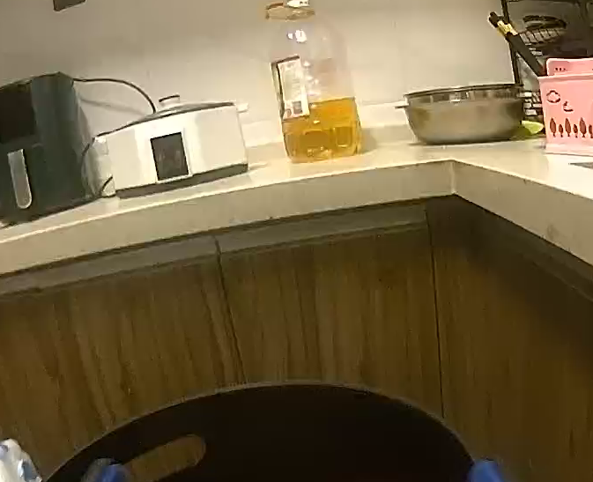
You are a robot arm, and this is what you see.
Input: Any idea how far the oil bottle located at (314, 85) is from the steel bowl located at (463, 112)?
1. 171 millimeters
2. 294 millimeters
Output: 2
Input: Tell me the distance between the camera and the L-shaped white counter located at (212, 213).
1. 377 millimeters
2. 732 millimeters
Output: 2
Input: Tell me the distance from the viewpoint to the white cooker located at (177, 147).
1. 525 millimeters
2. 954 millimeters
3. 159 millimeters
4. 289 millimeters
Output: 2
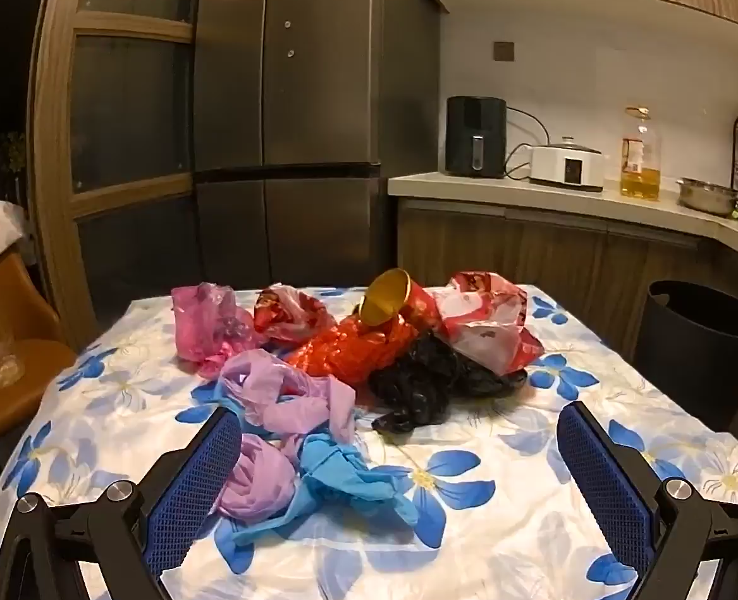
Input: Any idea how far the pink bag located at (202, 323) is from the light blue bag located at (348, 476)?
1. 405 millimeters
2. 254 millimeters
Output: 2
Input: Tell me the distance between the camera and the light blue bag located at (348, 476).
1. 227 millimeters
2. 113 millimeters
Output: 1
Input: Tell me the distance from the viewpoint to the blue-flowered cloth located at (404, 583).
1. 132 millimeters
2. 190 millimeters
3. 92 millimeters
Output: 2
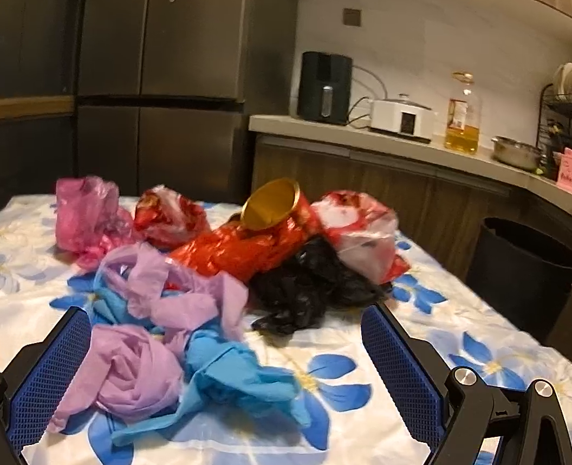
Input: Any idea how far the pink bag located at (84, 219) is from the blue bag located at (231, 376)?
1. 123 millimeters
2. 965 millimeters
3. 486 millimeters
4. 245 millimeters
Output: 4
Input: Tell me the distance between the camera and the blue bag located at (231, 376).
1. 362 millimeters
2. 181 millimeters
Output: 2
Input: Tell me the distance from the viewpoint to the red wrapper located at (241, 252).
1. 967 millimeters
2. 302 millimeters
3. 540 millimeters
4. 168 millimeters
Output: 2
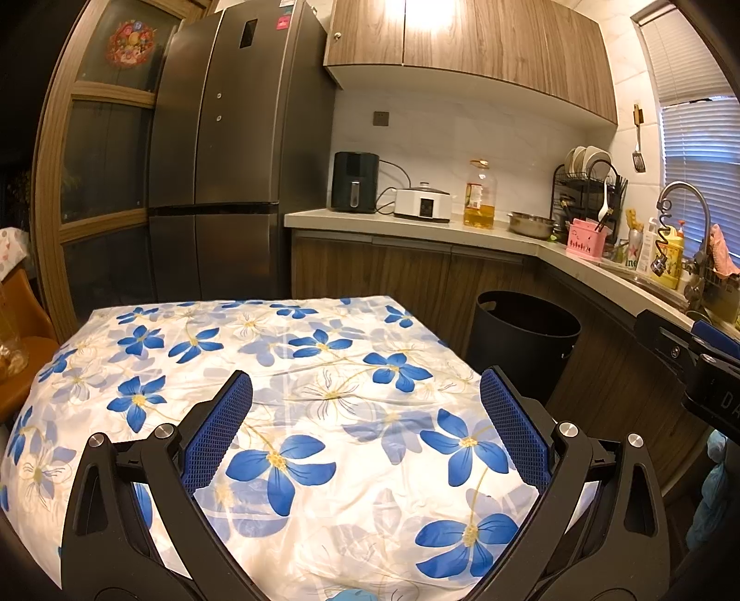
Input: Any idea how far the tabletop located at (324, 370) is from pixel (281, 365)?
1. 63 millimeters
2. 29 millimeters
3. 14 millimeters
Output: 1
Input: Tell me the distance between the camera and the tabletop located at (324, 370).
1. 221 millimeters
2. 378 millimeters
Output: 2
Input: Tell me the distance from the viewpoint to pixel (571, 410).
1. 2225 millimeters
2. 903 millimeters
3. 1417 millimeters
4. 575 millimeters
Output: 4
